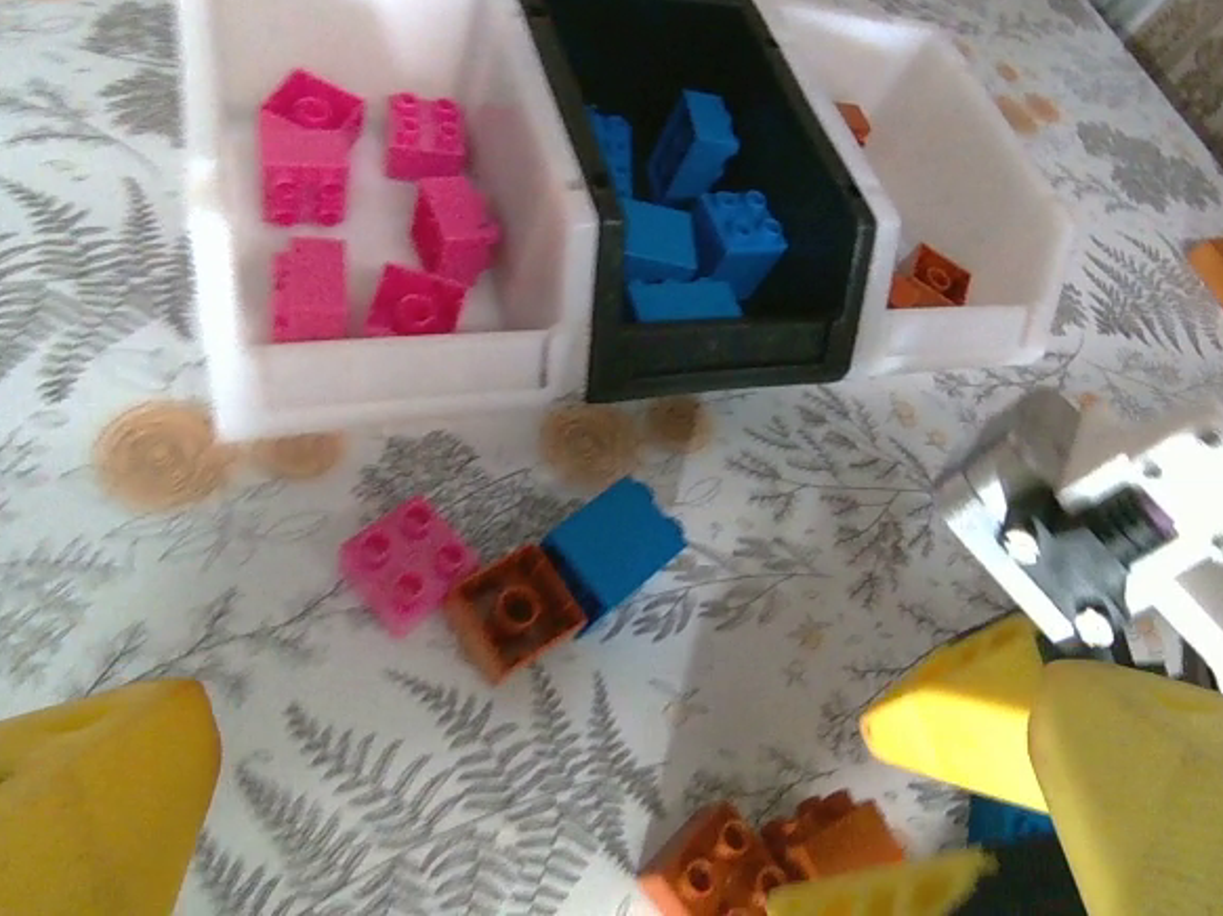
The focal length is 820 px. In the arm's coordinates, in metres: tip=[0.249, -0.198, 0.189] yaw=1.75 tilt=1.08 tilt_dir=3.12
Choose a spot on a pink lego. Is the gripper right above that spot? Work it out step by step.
Pink lego: pixel (312, 118)
Where the gripper would land: (410, 863)
Error right in the image ~ -0.077 m
Error up in the image ~ 0.255 m
Image right, in the arm's axes = (cos(yaw), sin(yaw)) = (cos(1.75), sin(1.75)) = (-0.178, 0.984)
Image up, in the arm's axes = (-sin(yaw), cos(yaw)) = (-0.984, -0.178)
Move = error right * image right + error up * image up = -0.077 * (-0.178, 0.984) + 0.255 * (-0.984, -0.178) = (-0.237, -0.121) m
Goal = tip + move = (0.249, -0.198) + (-0.237, -0.121) = (0.012, -0.319) m
Length of the move = sqrt((-0.237)**2 + (-0.121)**2) = 0.266 m
Lined up (within 0.02 m)? 0.266 >= 0.02, so no
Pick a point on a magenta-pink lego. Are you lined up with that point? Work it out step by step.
Magenta-pink lego: pixel (410, 557)
Where the gripper would land: (410, 863)
Error right in the image ~ -0.014 m
Error up in the image ~ 0.081 m
Image right, in the arm's axes = (cos(yaw), sin(yaw)) = (cos(1.75), sin(1.75)) = (-0.178, 0.984)
Image up, in the arm's axes = (-sin(yaw), cos(yaw)) = (-0.984, -0.178)
Move = error right * image right + error up * image up = -0.014 * (-0.178, 0.984) + 0.081 * (-0.984, -0.178) = (-0.077, -0.028) m
Goal = tip + move = (0.249, -0.198) + (-0.077, -0.028) = (0.172, -0.226) m
Length of the move = sqrt((-0.077)**2 + (-0.028)**2) = 0.082 m
Lined up (within 0.02 m)? 0.082 >= 0.02, so no
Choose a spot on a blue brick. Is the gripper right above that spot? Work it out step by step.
Blue brick: pixel (614, 543)
Where the gripper would land: (410, 863)
Error right in the image ~ 0.050 m
Error up in the image ~ 0.091 m
Image right, in the arm's axes = (cos(yaw), sin(yaw)) = (cos(1.75), sin(1.75)) = (-0.178, 0.984)
Image up, in the arm's axes = (-sin(yaw), cos(yaw)) = (-0.984, -0.178)
Move = error right * image right + error up * image up = 0.050 * (-0.178, 0.984) + 0.091 * (-0.984, -0.178) = (-0.098, 0.033) m
Goal = tip + move = (0.249, -0.198) + (-0.098, 0.033) = (0.151, -0.165) m
Length of the move = sqrt((-0.098)**2 + 0.033**2) = 0.103 m
Lined up (within 0.02 m)? 0.103 >= 0.02, so no
